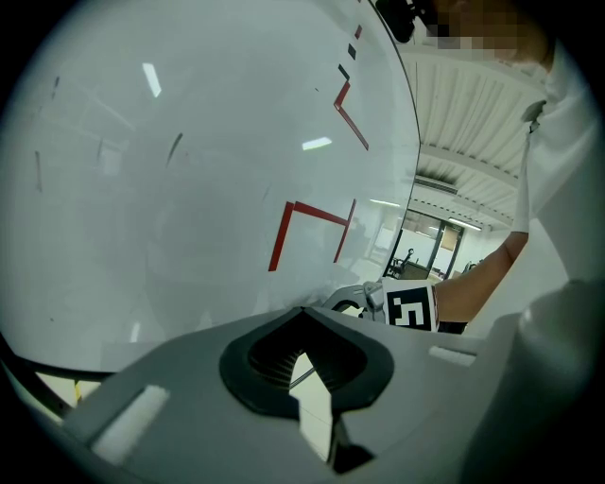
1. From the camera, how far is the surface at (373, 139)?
Approximately 22.8 cm
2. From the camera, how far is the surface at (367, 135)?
Approximately 20.9 cm
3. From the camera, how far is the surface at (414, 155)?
Approximately 56.1 cm
